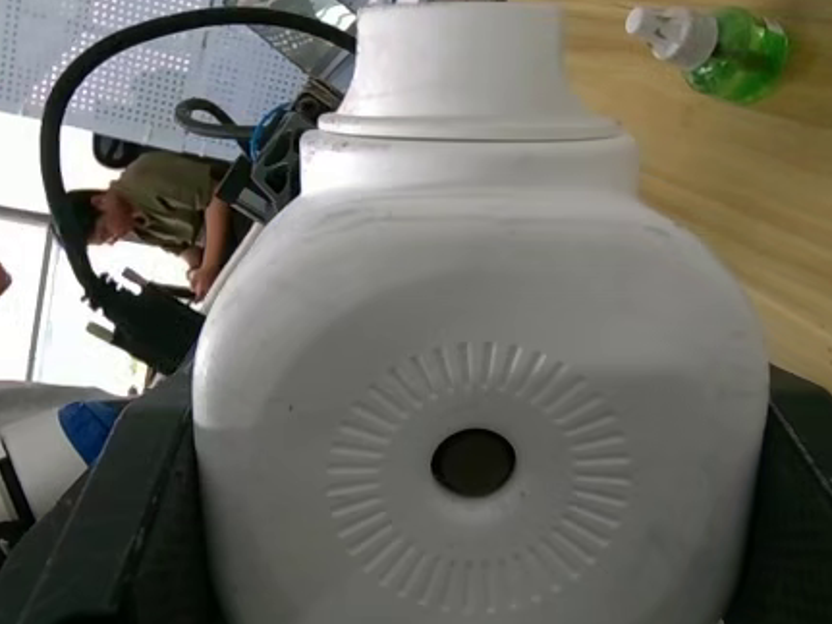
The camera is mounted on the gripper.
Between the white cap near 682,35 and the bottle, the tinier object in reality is the white cap.
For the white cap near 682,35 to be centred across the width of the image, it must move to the left.
